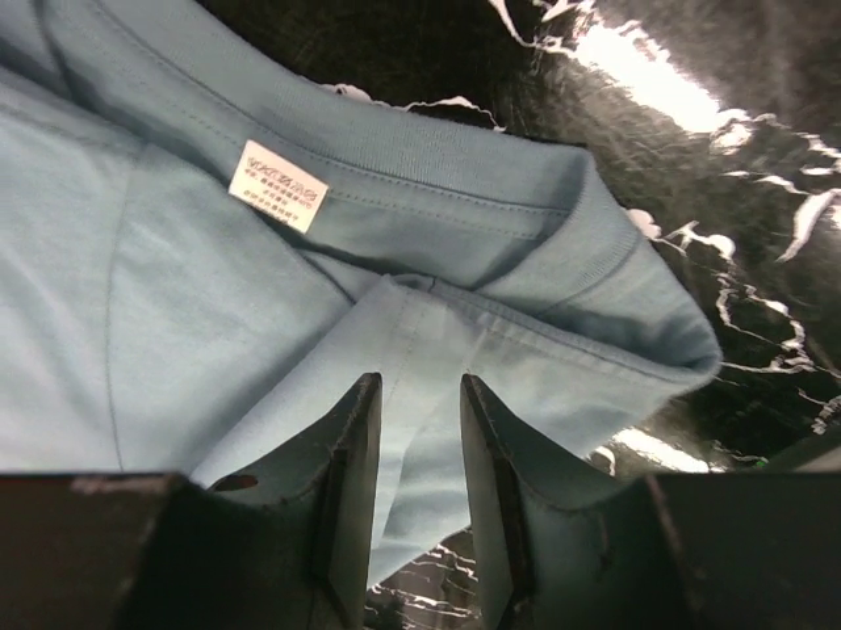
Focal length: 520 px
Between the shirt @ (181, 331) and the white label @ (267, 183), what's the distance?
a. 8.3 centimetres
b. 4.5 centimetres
a. 8.3 centimetres
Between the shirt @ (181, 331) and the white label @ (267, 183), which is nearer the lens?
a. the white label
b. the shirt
a. the white label
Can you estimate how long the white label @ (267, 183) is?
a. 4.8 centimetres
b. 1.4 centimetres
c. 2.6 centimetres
c. 2.6 centimetres
